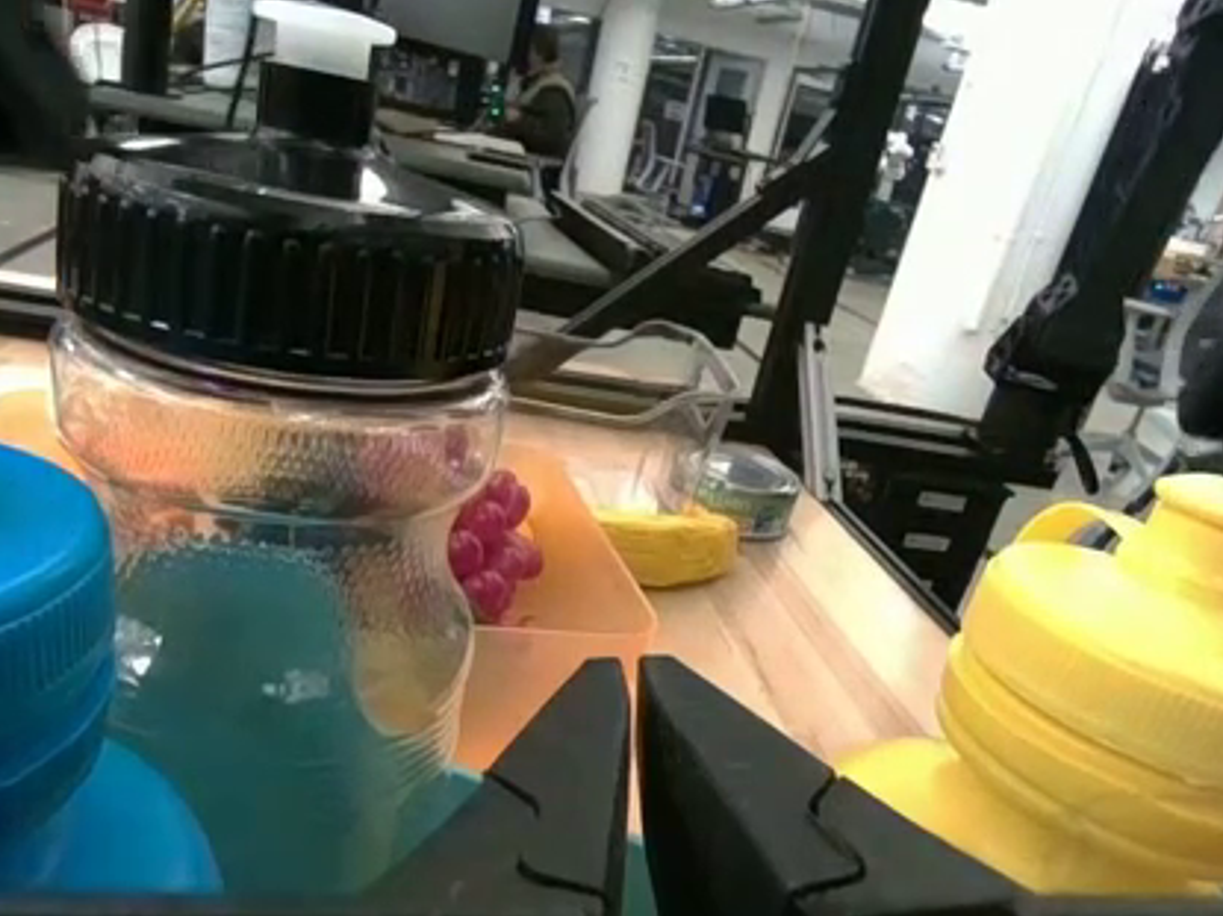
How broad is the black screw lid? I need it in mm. Close to 32 mm.
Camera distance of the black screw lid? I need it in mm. About 118 mm from the camera.
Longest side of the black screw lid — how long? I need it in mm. Roughly 62 mm at its longest.
